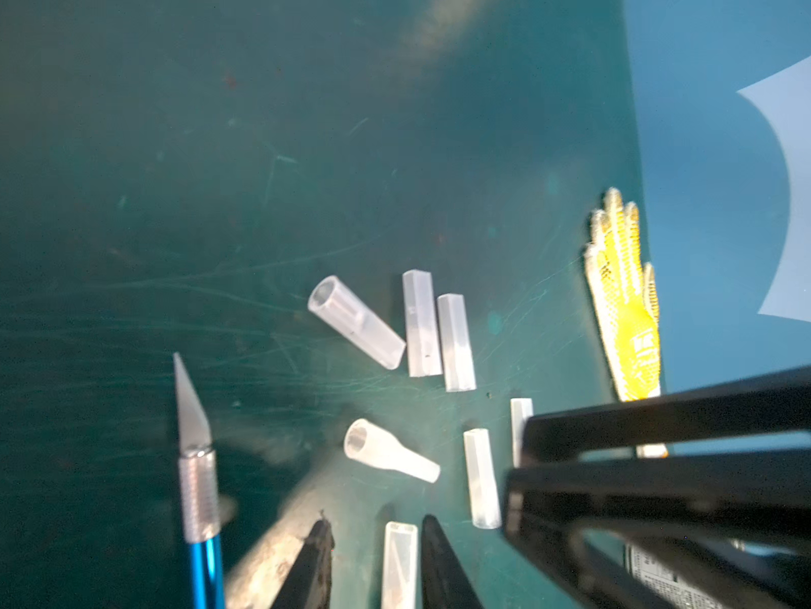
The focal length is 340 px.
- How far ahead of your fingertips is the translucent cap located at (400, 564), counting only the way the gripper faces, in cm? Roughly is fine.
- 1cm
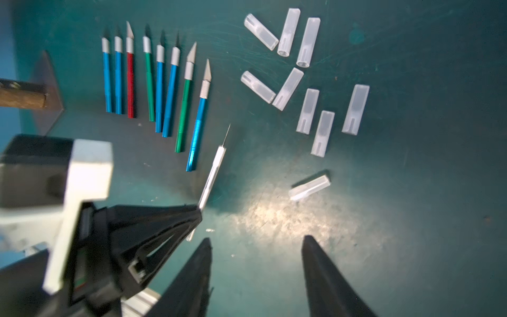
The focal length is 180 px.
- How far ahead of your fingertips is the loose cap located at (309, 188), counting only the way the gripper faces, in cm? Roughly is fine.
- 9cm
